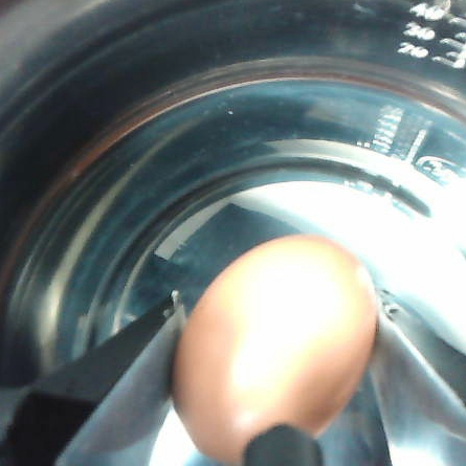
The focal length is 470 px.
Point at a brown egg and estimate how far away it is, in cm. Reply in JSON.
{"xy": [274, 348], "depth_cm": 9.9}
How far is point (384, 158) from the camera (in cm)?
16.4
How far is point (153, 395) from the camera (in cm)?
10.8
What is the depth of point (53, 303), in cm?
14.8
